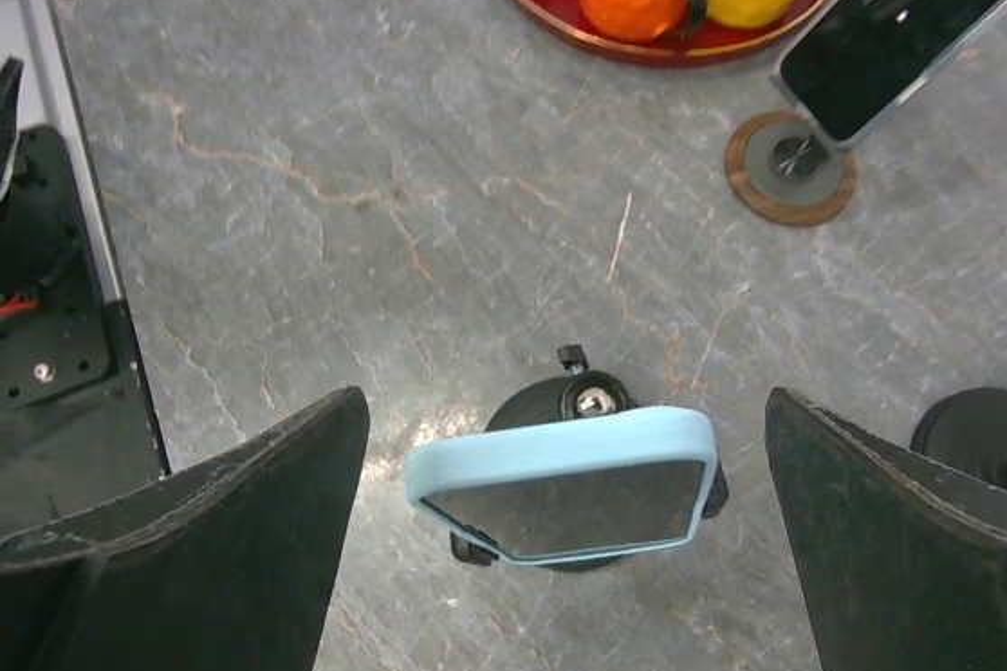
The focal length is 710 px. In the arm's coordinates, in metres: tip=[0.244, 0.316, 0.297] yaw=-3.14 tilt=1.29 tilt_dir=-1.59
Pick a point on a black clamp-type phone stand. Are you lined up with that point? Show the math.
Black clamp-type phone stand: pixel (583, 394)
Going straight down, the gripper lands at: (563, 423)
Error right in the picture ≈ 0.021 m
Error up in the picture ≈ 0.084 m
Picture right, in the arm's axes = (cos(yaw), sin(yaw)) = (cos(-3.14), sin(-3.14)) = (-1.000, -0.002)
Picture up, in the arm's axes = (-sin(yaw), cos(yaw)) = (0.002, -1.000)
Move = error right × picture right + error up × picture up = 0.021 × (-1.000, -0.002) + 0.084 × (0.002, -1.000) = (-0.021, -0.084) m
Target = tip + move = (0.244, 0.316) + (-0.021, -0.084) = (0.223, 0.232) m
Length of the move = √((-0.021)² + (-0.084)²) = 0.087 m
Lined up (within 0.02 m)? 0.087 ≥ 0.02, so no
